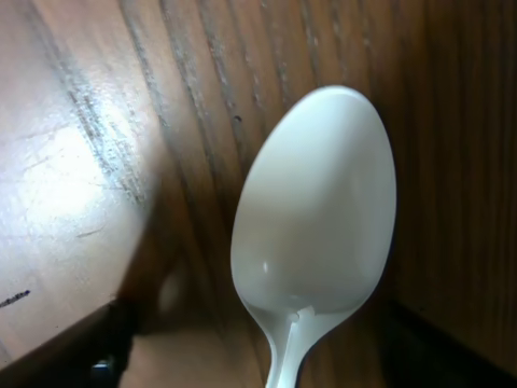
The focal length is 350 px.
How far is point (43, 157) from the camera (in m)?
0.078
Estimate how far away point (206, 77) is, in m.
0.071
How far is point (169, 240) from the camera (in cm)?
8.6
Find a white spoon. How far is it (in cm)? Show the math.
Pixel: (313, 225)
Edges: (234, 221), (386, 255)
Size in the image = sqrt((386 - 234)^2 + (255 - 221)^2) = 156 px
Real size ≈ 3.8 cm
Depth = focal length * real size / size in the image = 350 * 3.8 / 156 = 8.5 cm
